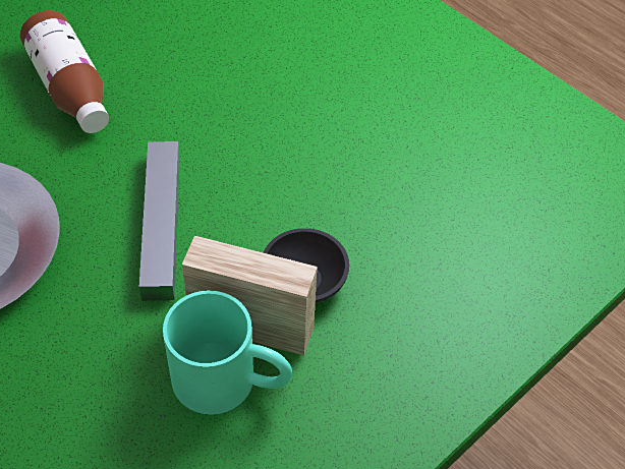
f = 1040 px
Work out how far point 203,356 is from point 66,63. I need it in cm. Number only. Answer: 35.0
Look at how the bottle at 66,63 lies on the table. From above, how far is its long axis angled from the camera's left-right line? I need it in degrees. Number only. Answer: 62
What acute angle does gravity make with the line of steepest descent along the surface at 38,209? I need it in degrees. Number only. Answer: 69
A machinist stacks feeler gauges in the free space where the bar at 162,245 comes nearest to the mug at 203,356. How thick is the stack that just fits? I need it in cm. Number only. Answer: 5.3
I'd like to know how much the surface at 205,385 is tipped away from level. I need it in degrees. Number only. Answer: 90
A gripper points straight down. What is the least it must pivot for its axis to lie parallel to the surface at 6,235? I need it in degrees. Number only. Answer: 90
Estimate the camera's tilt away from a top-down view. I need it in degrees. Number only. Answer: 36
